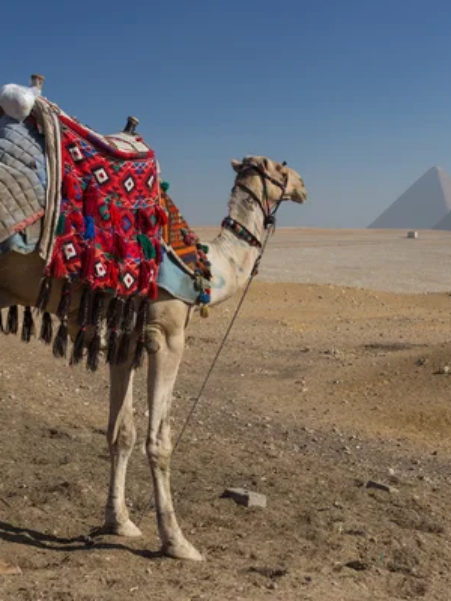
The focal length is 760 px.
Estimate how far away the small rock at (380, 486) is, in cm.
845.3
